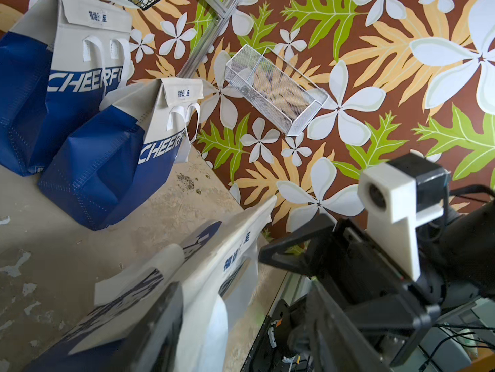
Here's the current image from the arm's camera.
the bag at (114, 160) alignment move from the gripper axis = left by 0.202 m / down by 0.060 m
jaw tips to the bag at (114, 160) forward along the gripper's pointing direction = 0.248 m
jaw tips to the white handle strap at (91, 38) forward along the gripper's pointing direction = 0.308 m
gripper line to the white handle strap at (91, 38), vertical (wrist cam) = up by 0.094 m
